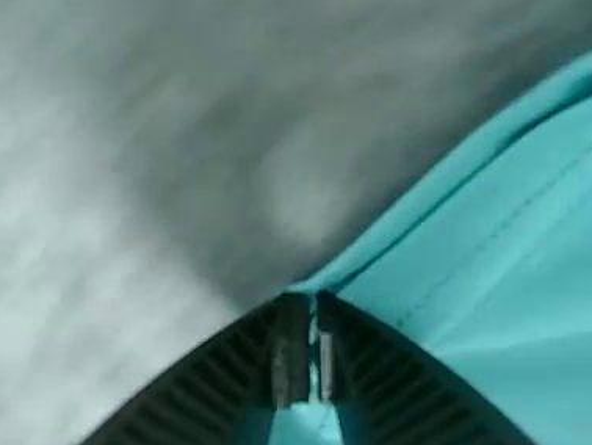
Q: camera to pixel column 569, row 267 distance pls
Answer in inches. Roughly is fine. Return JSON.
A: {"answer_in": 4}
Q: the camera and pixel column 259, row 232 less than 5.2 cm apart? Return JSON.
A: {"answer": false}
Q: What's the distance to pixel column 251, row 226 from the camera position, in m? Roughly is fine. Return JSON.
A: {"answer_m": 0.11}
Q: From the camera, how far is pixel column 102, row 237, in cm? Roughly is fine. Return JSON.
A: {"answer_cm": 11}
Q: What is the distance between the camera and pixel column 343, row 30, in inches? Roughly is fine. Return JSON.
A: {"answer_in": 4}
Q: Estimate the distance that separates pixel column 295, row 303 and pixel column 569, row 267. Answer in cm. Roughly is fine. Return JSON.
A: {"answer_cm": 4}
